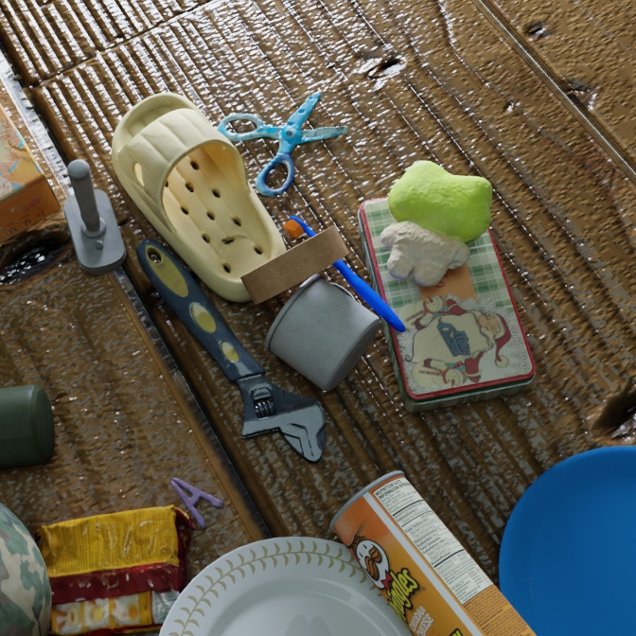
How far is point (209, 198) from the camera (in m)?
0.799
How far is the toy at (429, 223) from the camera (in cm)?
76.3
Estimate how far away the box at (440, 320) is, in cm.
78.7
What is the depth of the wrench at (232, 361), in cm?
79.9
